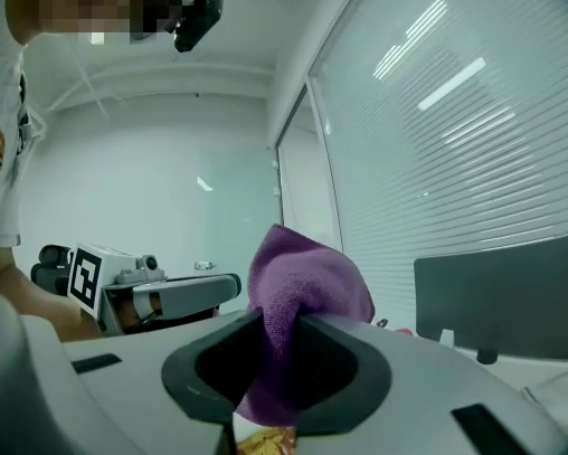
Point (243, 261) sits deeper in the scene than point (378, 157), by 1.0 meters.
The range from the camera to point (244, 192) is 1.8 meters.
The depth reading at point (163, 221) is 1.5 meters.
